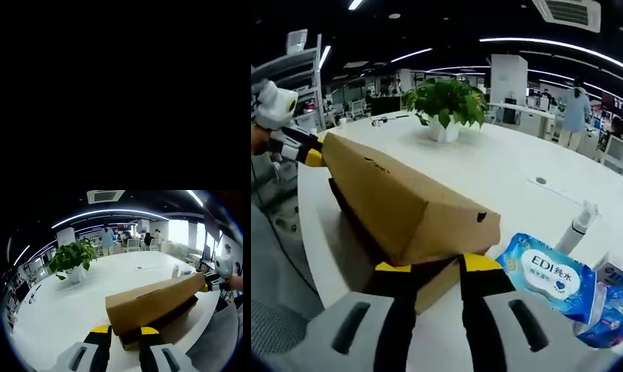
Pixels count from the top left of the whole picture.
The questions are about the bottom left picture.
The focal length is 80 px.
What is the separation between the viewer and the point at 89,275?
1.920ft

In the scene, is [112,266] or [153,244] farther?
[153,244]

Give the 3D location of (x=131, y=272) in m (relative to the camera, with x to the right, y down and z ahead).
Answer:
(0.045, -0.118, 0.563)

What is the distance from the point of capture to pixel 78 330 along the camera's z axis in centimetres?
23.7

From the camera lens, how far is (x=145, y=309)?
0.096 m

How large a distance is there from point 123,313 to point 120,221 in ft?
22.721

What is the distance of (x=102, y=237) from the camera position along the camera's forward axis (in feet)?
6.989

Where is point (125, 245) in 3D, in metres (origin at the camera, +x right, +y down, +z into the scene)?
(0.006, -1.578, 2.601)

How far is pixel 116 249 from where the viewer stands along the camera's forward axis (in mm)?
2798

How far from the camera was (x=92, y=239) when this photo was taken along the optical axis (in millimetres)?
5096

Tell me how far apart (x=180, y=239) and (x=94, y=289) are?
16.586 feet

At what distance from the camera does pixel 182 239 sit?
9.629 feet

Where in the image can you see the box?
(178, 313)

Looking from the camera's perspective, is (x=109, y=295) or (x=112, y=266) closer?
(x=109, y=295)

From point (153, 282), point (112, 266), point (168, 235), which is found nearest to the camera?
point (153, 282)

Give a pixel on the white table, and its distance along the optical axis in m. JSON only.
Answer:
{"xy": [57, 303], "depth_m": 0.343}

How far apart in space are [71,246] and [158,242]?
3443 mm

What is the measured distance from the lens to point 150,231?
4.604 meters

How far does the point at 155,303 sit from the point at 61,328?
0.369 m
